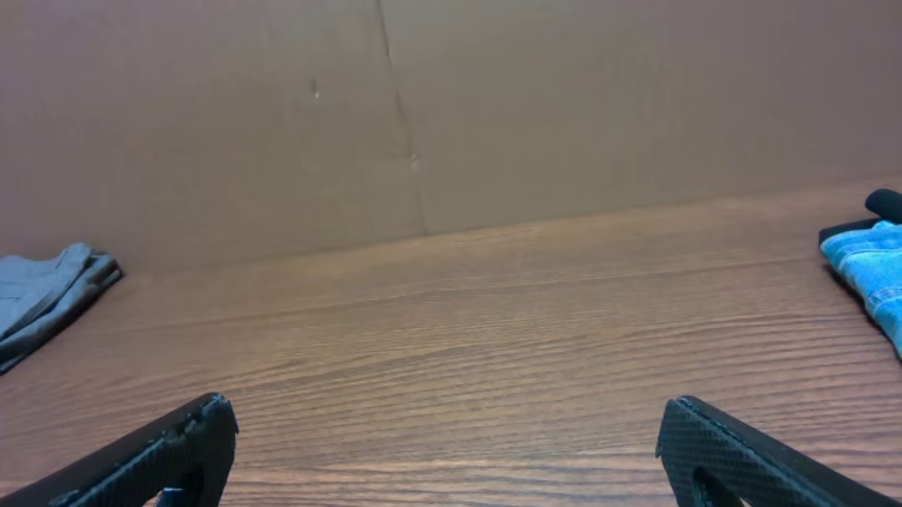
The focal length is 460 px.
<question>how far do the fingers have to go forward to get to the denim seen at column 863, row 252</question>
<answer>About 26.7 centimeters, forward only.</answer>
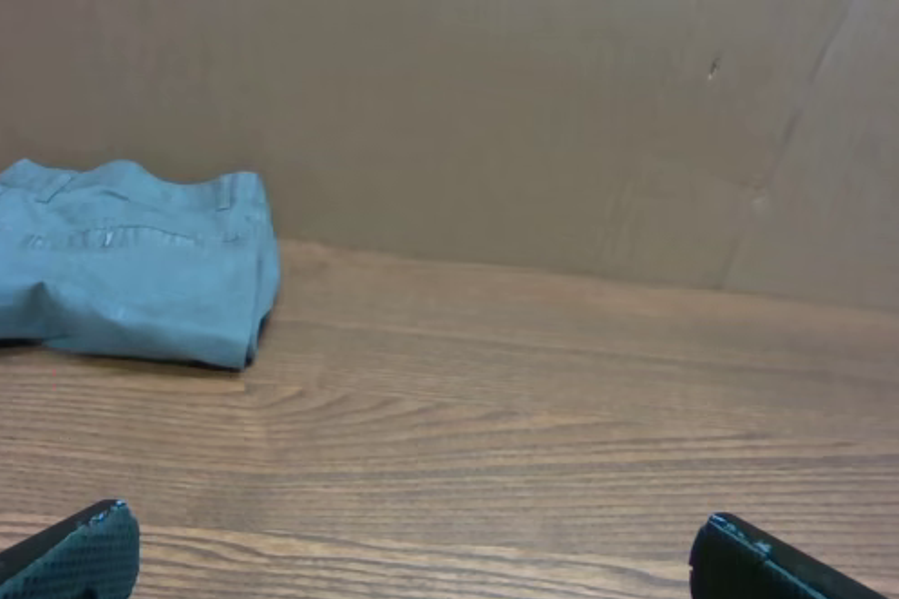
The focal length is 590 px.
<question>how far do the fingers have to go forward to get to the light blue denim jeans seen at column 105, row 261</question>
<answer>About 33.1 centimeters, forward only.</answer>
